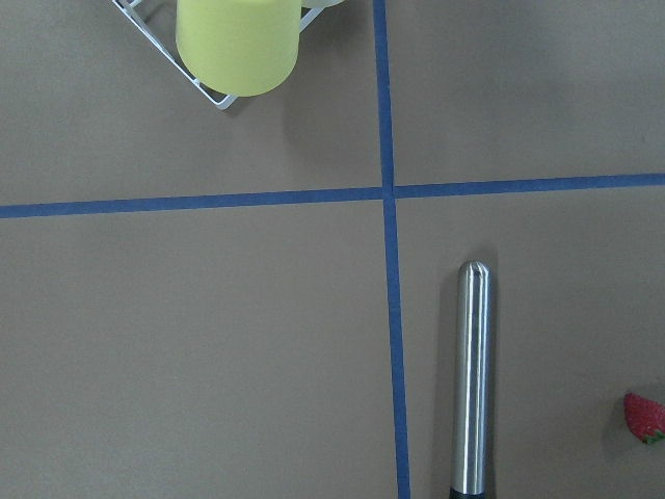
Q1. Could you tell me how far apart the spot at pixel 494,332 and the spot at pixel 436,297 really are in inches? Return JSON.
A1. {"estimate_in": 2.1}

Q2. Quick sanity check: the spot at pixel 595,470 more than 30 in out from the camera? Return JSON.
A2. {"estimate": false}

Q3. What's the distance to the spot at pixel 495,21 from the camera position in inches? Return JSON.
A3. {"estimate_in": 15.1}

Q4. Range to the spot at pixel 494,332 in inches? Return JSON.
A4. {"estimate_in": 15.1}

Q5. Depth estimate for the spot at pixel 602,160, please. (in inches) Return JSON.
A5. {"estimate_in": 15.1}

